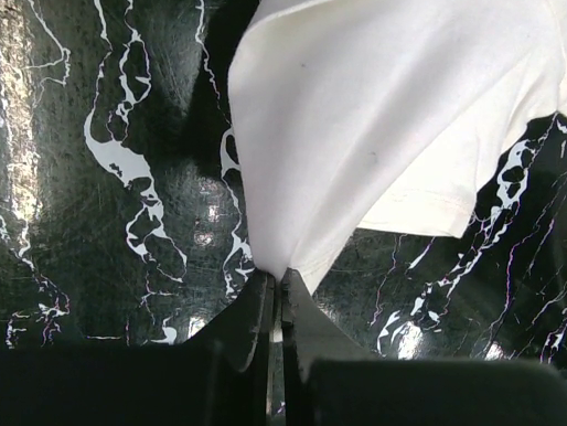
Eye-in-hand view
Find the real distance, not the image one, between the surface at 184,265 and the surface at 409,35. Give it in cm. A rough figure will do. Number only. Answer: 14
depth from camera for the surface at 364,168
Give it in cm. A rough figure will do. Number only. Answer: 17
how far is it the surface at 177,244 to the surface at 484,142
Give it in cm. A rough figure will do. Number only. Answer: 17
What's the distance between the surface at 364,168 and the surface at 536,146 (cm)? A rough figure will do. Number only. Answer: 14
